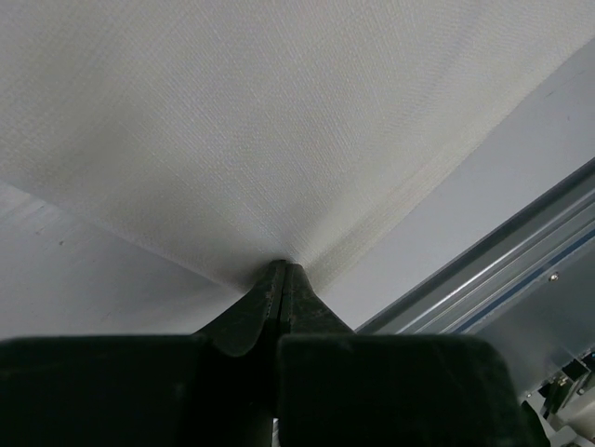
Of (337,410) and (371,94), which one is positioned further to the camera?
(371,94)

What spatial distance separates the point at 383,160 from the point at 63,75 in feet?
0.34

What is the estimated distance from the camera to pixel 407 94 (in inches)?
4.91

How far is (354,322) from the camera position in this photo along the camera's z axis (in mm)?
211

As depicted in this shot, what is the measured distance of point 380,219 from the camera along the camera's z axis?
16.3cm

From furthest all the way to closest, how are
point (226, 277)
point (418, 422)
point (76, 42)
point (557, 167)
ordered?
point (557, 167) > point (226, 277) > point (76, 42) > point (418, 422)

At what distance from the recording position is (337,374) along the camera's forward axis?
3.1 cm

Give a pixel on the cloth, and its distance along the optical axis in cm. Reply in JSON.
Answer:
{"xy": [261, 122], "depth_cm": 10.8}

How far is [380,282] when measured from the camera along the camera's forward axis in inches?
7.70

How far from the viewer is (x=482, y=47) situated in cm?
12.5

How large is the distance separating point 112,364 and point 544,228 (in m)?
0.28

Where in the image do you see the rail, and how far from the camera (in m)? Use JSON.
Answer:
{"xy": [521, 251], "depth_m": 0.256}

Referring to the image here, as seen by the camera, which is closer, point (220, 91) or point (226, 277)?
point (220, 91)

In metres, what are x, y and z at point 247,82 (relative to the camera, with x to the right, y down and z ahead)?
(-0.014, -0.040, 0.099)

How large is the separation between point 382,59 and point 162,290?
4.24 inches

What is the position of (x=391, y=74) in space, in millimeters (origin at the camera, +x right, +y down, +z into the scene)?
(30, -50, 117)

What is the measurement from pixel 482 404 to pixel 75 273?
0.383ft

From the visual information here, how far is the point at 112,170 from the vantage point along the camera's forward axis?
0.319 ft

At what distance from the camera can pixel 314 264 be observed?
0.16m
